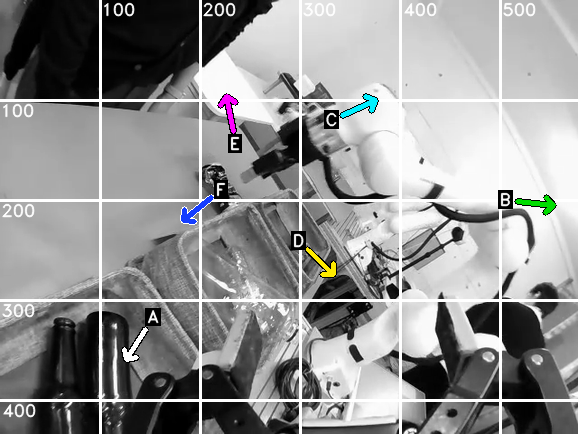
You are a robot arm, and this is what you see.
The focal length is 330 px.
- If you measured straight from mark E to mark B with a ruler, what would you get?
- 329.5 cm
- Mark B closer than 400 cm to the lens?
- yep
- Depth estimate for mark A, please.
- 29.9 cm
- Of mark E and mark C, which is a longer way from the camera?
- mark E
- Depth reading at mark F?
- 60.2 cm
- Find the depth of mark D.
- 202.2 cm
